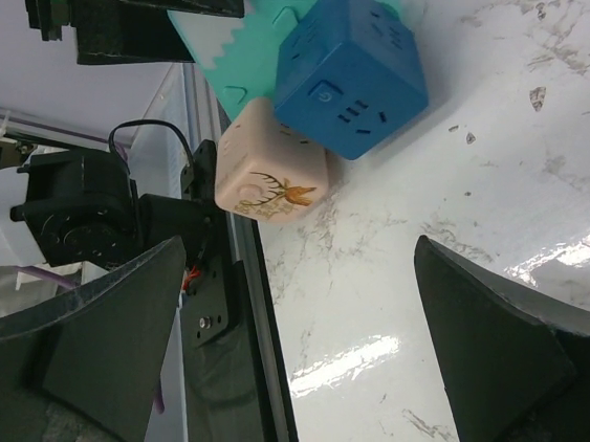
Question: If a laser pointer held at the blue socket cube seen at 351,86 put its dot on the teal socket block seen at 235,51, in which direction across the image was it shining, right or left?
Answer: left

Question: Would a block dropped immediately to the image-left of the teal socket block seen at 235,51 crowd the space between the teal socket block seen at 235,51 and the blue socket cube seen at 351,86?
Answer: no

